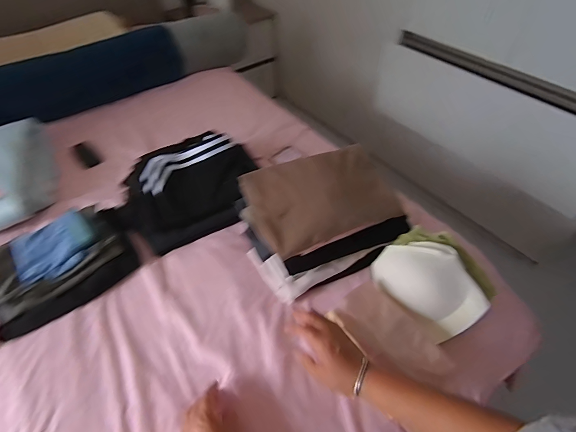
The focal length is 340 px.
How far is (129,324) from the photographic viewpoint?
2.161ft

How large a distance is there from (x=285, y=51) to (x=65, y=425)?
1.99 metres

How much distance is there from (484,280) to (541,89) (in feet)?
2.35

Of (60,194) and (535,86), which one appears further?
(535,86)

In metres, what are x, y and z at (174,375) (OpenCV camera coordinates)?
(-0.197, 0.276, 0.599)

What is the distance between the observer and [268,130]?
1.06 meters

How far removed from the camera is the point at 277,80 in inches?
85.49

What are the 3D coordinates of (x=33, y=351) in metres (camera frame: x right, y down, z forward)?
(-0.460, 0.245, 0.626)

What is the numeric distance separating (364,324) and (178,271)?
1.323 ft

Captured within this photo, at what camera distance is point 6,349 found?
2.065 ft

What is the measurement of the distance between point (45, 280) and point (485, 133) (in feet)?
4.17

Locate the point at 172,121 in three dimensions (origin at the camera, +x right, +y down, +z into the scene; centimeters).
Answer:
(-37.6, -30.8, 112.9)

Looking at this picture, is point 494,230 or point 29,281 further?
point 494,230

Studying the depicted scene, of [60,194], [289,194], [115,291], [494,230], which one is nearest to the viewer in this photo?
[289,194]

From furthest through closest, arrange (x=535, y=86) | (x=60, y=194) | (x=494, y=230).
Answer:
(x=494, y=230) → (x=535, y=86) → (x=60, y=194)

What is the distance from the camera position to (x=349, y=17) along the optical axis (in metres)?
1.68

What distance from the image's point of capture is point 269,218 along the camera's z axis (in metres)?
0.62

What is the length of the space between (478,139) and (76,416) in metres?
1.29

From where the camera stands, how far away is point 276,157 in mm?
1002

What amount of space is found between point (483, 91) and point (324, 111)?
114.1 cm

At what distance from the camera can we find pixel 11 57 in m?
1.20

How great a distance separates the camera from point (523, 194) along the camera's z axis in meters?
1.14

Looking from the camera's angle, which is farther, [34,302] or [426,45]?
[426,45]
